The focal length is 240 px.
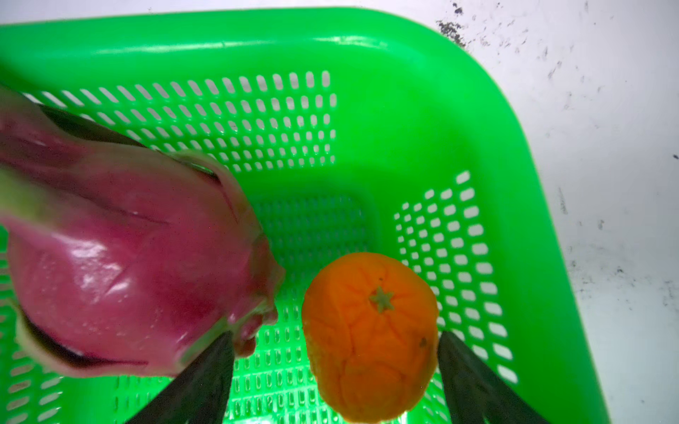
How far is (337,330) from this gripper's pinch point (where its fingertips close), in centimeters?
0.5

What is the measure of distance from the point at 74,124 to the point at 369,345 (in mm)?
150

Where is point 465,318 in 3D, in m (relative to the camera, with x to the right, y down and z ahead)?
(0.059, 0.047, 0.109)

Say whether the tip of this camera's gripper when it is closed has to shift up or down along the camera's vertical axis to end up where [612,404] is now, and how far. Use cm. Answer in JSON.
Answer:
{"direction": "down", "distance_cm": 7.6}

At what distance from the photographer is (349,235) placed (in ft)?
0.58

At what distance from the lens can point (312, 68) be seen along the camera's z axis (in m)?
0.10

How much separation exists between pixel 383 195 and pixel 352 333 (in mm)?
95

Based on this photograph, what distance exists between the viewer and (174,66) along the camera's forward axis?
97 millimetres

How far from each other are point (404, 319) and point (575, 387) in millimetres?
53

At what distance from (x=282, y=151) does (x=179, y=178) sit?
0.06 metres

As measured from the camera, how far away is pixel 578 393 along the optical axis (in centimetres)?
7.2

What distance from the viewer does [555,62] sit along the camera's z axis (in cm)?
21.9

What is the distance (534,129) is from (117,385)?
35.5cm

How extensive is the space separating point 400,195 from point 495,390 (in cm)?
10.2

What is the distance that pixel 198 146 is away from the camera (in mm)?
132

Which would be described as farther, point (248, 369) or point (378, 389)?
point (248, 369)

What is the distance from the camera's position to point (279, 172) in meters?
0.16

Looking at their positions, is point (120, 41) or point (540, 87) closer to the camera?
point (120, 41)

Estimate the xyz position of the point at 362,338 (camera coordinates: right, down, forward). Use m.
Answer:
(0.010, 0.049, 0.096)

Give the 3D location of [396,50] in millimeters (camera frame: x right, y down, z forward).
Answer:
(24, -61, 98)

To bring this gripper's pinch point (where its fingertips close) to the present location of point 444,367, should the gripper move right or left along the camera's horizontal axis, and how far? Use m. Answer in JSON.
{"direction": "right", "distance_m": 0.041}

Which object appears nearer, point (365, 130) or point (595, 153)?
point (365, 130)

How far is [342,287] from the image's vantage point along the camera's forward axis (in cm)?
10.7

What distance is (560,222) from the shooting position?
0.19 m

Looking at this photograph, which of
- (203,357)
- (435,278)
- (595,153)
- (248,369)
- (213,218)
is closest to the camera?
(203,357)

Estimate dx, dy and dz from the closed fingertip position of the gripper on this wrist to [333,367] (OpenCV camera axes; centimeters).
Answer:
(-0.2, 1.0, 0.3)

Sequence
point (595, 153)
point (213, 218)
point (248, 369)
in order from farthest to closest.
point (595, 153), point (248, 369), point (213, 218)
